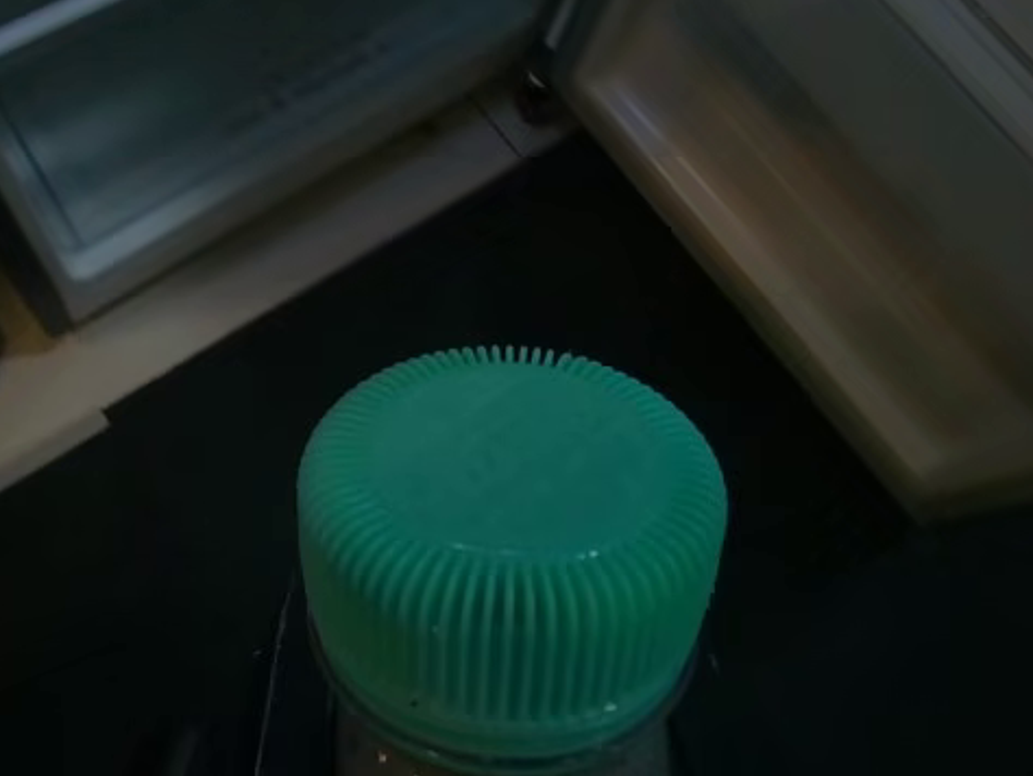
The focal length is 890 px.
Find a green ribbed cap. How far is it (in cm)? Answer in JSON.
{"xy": [515, 508], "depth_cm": 6.3}
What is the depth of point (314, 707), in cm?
7.3
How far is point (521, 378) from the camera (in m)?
0.074
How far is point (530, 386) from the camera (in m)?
0.073
